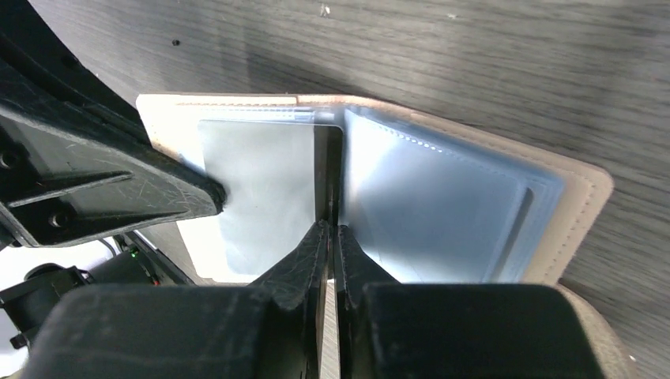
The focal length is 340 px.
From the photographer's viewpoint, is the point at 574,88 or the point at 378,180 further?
the point at 378,180

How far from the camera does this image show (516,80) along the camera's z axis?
0.091 m

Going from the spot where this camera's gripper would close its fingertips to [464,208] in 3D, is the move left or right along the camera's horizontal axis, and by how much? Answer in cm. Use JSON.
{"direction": "right", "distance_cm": 4.3}

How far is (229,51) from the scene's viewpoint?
0.161 m

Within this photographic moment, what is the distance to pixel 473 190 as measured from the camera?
10.2cm

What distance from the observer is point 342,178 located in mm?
131

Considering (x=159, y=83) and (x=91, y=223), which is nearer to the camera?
(x=91, y=223)

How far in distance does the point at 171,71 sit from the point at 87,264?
1.210 feet

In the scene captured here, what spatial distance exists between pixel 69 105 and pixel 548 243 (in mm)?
171

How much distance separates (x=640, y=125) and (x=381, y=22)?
7.4cm

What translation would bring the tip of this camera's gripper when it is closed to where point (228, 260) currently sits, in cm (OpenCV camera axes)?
(-4.8, 1.6, 1.2)

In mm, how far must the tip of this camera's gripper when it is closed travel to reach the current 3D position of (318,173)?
30

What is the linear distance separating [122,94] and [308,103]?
222 millimetres

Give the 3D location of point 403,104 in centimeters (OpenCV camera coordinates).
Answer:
(2.2, -2.9, 11.6)

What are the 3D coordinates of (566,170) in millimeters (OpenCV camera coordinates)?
(61, -5, 91)

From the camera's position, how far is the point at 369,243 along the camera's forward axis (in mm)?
137

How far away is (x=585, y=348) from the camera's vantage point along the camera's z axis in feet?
0.102

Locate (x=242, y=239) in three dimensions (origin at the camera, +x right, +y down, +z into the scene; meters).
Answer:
(-0.043, 0.022, 0.154)

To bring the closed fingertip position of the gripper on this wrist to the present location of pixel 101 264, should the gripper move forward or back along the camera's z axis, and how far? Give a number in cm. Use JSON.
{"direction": "forward", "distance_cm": 28.9}

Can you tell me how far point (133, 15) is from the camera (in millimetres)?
202

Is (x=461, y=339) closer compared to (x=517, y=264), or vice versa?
(x=461, y=339)

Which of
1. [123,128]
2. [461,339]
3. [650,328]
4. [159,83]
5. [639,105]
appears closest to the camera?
[461,339]

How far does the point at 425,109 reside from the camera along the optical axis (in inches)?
4.37

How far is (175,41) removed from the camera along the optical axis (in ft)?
0.606

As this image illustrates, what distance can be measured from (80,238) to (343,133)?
0.122 metres

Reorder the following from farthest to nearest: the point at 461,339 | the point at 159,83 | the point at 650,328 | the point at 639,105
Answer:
the point at 159,83 > the point at 650,328 > the point at 639,105 > the point at 461,339

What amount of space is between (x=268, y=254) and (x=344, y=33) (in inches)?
3.88
